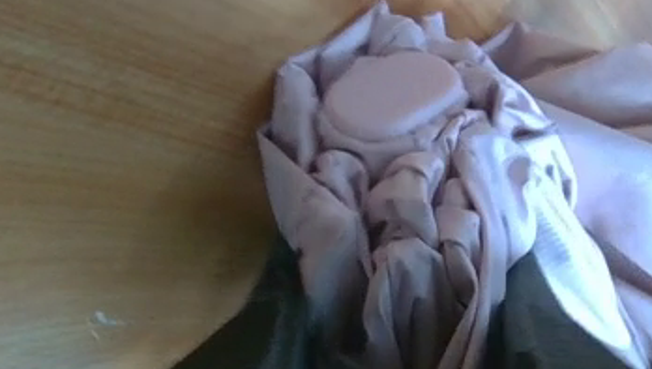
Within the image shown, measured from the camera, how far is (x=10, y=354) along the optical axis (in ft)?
0.384

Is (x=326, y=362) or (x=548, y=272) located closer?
(x=326, y=362)

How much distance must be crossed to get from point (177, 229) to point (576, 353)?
64 millimetres

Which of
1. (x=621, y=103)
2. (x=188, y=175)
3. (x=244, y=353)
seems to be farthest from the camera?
(x=621, y=103)

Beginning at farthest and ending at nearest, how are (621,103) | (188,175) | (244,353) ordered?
(621,103), (188,175), (244,353)

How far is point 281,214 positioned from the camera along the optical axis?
12.2 cm

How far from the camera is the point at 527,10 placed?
0.563 feet

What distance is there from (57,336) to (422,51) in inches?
2.76

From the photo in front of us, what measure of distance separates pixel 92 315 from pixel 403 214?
0.161ft

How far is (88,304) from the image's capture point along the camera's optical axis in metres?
0.123

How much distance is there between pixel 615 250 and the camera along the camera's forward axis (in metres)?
0.151

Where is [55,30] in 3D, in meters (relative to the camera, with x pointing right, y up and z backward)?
(-0.030, 0.017, -0.094)

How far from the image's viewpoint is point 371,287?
0.112 metres

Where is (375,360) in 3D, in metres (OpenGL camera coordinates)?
(0.007, -0.024, -0.113)

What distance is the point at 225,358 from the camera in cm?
9.3

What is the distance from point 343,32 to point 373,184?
2.6 centimetres

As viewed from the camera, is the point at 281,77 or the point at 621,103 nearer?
the point at 281,77

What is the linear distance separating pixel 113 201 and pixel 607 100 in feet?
0.298

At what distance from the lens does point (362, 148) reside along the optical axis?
120 mm

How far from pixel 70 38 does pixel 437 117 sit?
0.175 feet

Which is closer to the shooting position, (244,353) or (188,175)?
(244,353)

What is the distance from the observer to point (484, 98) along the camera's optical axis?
0.128 m

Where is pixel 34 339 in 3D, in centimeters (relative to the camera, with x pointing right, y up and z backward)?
(-4.0, -2.2, -11.9)
